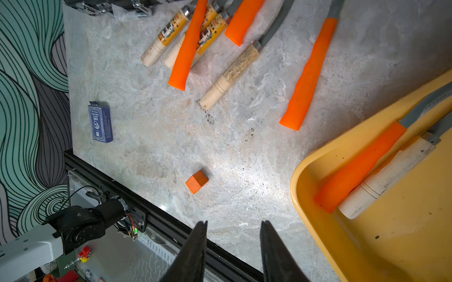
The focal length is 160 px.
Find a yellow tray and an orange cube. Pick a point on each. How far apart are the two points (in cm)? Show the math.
Yellow tray: at (403, 244), depth ~ 22.5 cm
Orange cube: at (197, 182), depth ~ 32.0 cm
Difference in the image plane ~ 31.8 cm
Depth difference = 32.0 - 22.5 = 9.5 cm
Straight-line distance = sqrt(difference in the image plane**2 + depth difference**2) = sqrt(31.8**2 + 9.5**2) = 33.2 cm
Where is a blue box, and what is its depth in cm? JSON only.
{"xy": [100, 122], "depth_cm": 42.1}
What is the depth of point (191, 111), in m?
0.327
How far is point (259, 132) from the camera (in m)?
0.280
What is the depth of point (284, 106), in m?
0.256
